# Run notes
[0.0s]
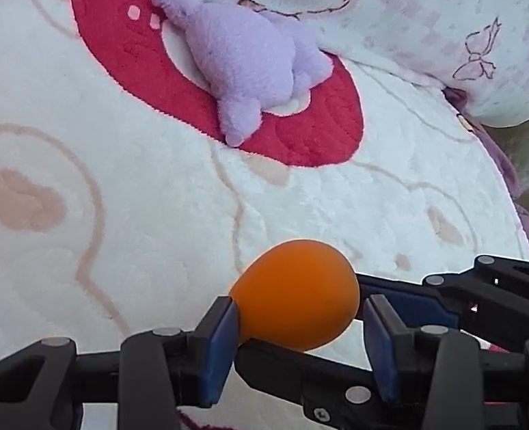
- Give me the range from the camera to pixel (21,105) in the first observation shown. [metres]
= 0.219
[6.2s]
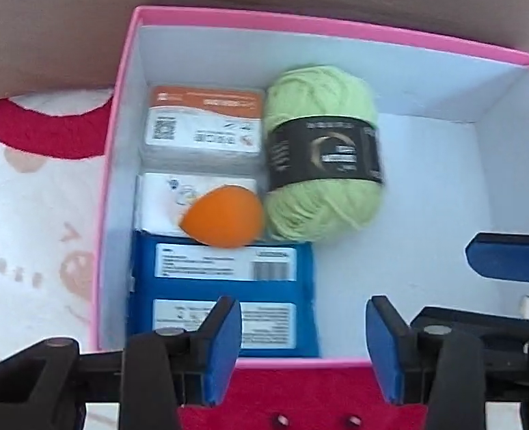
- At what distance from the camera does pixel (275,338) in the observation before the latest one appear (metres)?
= 0.156
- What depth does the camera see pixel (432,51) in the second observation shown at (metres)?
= 0.324
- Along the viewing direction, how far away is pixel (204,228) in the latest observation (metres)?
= 0.318
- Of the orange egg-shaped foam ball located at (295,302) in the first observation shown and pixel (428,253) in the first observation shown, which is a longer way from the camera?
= pixel (428,253) in the first observation shown
